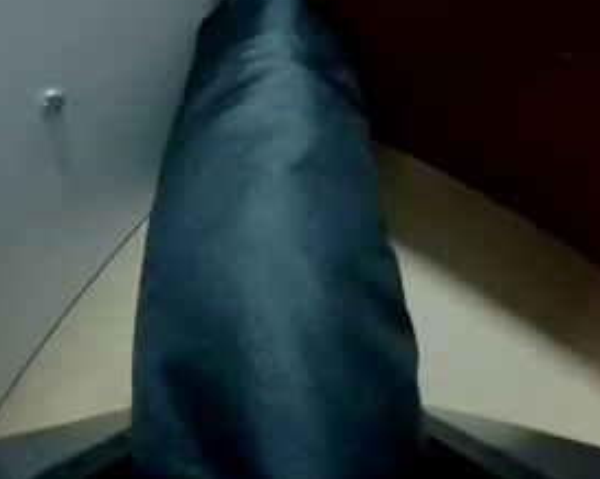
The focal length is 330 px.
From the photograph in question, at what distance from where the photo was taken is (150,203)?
0.14m

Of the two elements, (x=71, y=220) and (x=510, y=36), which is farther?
(x=71, y=220)

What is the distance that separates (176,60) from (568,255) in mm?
176

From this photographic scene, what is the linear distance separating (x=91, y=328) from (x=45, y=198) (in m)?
0.06

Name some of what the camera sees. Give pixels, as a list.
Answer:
- umbrella (267, 324)

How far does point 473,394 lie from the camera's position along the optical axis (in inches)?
3.90

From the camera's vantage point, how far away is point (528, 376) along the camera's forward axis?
99 millimetres

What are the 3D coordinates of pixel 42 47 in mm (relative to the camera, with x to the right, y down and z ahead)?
(-72, -54, 72)

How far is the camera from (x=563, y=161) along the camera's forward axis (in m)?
0.09

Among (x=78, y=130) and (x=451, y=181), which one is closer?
(x=78, y=130)

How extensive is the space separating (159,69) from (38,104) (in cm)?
4.6

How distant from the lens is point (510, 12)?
0.233 ft

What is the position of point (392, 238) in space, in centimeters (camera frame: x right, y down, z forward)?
(3.6, 0.0, 12.6)

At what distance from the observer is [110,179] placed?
11.9 centimetres

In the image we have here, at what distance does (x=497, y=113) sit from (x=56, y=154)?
149mm

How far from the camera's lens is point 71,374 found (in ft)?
0.38

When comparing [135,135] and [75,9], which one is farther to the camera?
[135,135]

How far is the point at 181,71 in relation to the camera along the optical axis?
11.9 cm
